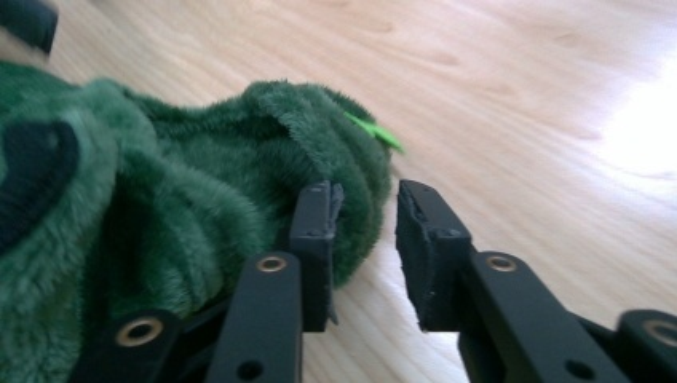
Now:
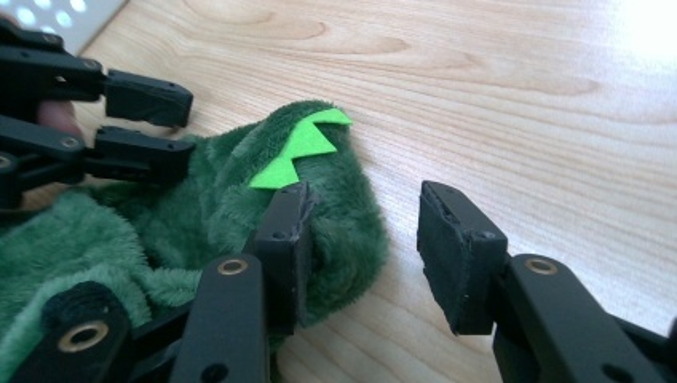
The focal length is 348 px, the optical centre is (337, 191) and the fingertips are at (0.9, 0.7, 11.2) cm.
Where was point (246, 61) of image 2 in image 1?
[316, 31]
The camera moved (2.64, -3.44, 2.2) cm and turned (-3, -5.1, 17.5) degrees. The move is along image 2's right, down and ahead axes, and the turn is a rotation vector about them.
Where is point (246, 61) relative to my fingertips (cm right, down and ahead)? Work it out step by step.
Match in image 1: (316, 31)
Lens distortion: small
With the camera's turn undone = (316, 31) rotated by (3, 5.1, -17.5) degrees = (296, 19)
Disparity in x = 296 − 246 = 50 px
Pixels from centre = 296 − 337 = -41 px
Depth = (focal length × move right − pixels from centre × move ahead) ÷ disparity = (348 × 2.64 − (-41) × 2.2) ÷ 50 = (918.72 − (-90.2)) ÷ 50 = 1008.92 ÷ 50 = 20.2 cm
Right of the camera = (x − centre x) × depth ÷ focal length = (246 − 337) × 20.2 ÷ 348 = -5.3 cm
Down from the camera = (y − centre y) × depth ÷ focal length = (61 − 191) × 20.2 ÷ 348 = -7.5 cm
Offset = (right, down, depth) − fingertips = (-5.3, -7.5, 20.2) − (0.9, 0.7, 11.2) = (-6.2, -8.2, 9.0) cm
Between the fingers? no
